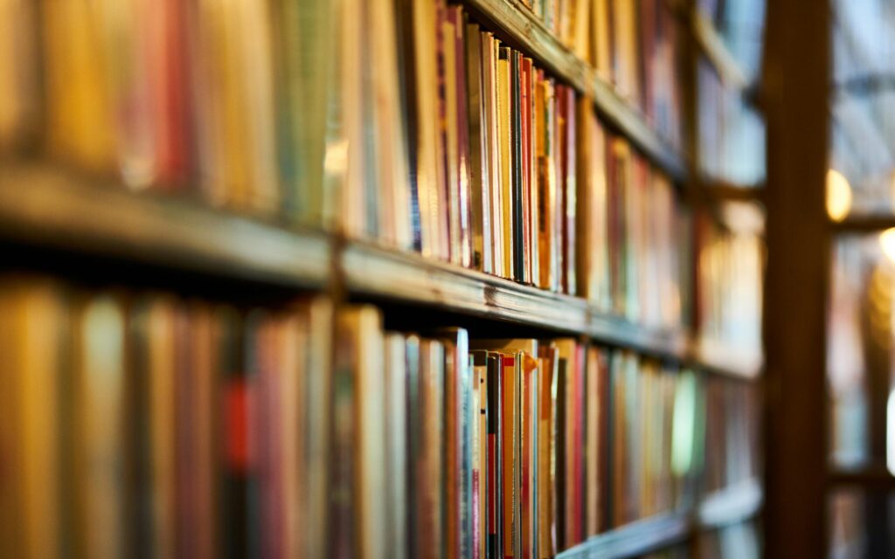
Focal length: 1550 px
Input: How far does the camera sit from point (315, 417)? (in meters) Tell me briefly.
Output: I'd estimate 1.21 m.
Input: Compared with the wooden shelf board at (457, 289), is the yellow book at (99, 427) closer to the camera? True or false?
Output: true
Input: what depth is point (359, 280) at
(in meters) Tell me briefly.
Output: 1.27 m.
